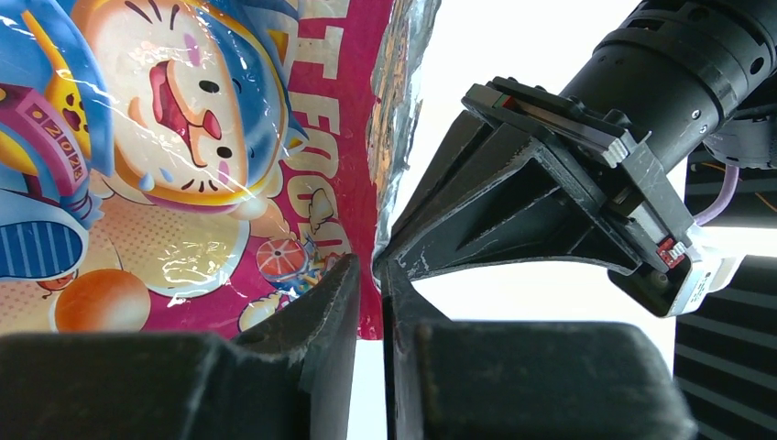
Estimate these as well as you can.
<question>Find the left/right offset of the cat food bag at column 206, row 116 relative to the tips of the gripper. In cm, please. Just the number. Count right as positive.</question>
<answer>-6.0</answer>
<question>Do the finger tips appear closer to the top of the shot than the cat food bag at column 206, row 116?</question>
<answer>no</answer>
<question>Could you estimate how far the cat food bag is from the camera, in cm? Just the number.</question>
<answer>14.4</answer>
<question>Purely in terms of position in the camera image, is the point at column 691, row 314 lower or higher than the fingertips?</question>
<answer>lower</answer>
